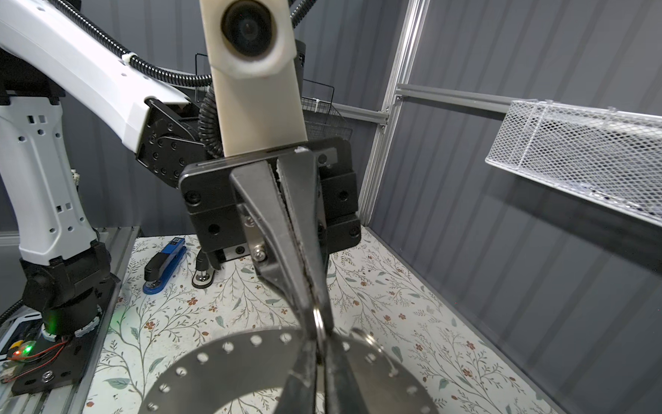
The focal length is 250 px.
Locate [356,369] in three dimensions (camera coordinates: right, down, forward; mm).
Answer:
(10, 64, 108)

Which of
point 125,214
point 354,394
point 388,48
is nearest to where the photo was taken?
point 354,394

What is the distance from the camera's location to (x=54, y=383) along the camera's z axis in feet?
1.071

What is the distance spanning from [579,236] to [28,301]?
0.881 metres

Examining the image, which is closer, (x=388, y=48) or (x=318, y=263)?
(x=318, y=263)

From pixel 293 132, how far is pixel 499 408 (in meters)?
0.565

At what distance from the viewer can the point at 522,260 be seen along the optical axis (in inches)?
21.59

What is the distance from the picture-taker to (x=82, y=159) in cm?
56.7

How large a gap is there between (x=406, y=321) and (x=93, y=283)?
1.925ft

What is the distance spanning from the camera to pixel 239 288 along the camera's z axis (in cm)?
55.6

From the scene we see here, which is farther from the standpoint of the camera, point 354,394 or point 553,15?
point 553,15

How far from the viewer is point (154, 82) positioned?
239mm

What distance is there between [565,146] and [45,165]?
72.2 centimetres

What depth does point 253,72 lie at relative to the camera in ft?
0.370

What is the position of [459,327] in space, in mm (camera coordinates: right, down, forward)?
(295, 261, 598)

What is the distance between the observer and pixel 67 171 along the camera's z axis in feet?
1.049

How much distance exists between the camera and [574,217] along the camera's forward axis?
1.558ft

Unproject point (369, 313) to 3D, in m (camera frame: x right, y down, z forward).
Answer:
(0.084, 0.226, 0.577)

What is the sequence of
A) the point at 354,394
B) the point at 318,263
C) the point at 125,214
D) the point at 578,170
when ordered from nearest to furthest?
the point at 354,394, the point at 318,263, the point at 578,170, the point at 125,214

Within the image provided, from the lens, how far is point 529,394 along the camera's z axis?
48.7cm

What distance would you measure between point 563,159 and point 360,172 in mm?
577

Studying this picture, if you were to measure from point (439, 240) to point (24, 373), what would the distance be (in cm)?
83.0

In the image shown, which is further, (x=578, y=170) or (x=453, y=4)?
(x=453, y=4)
